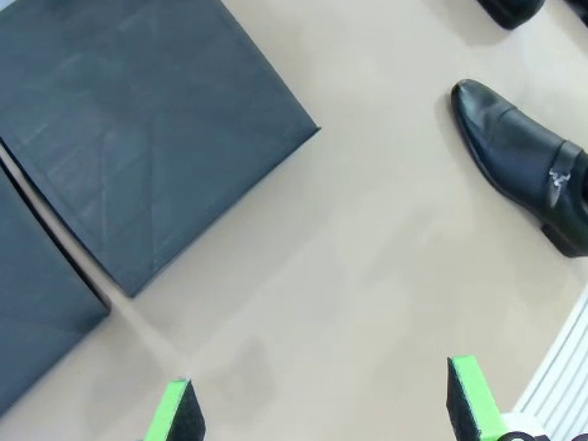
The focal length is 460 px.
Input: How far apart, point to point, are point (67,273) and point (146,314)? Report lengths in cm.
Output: approx 9.4 centimetres
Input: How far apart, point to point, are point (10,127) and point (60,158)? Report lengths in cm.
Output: approx 4.9 centimetres
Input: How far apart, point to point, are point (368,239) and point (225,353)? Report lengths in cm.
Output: approx 17.9 centimetres
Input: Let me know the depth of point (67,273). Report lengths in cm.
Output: 30.6 centimetres from the camera.
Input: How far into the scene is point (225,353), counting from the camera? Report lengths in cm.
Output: Depth: 38.9 centimetres.
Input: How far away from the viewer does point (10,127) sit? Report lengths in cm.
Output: Approximately 29.1 centimetres.
